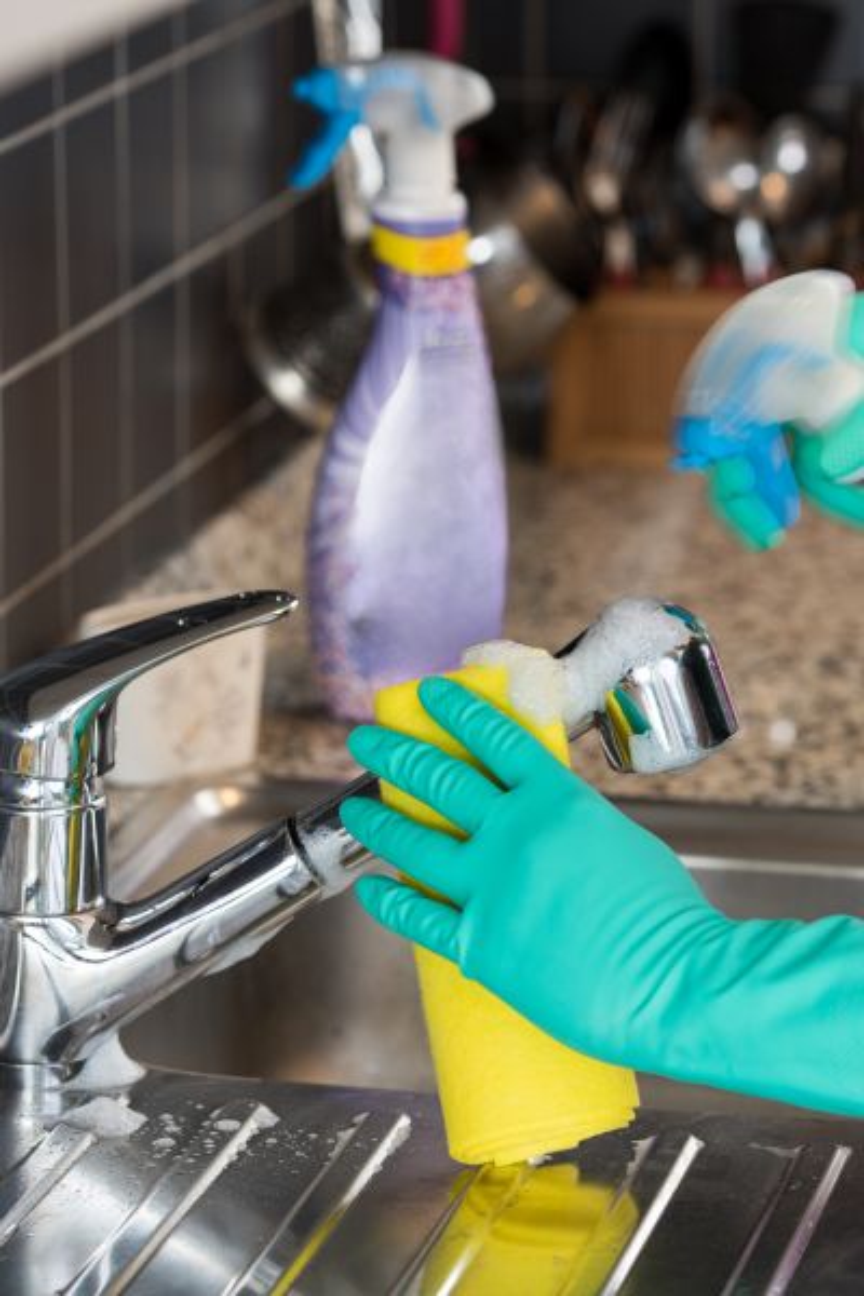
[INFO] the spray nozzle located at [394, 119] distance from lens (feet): 5.3
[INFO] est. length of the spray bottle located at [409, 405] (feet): 0.9
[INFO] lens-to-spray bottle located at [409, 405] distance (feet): 5.4
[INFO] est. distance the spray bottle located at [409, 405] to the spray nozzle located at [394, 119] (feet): 0.4
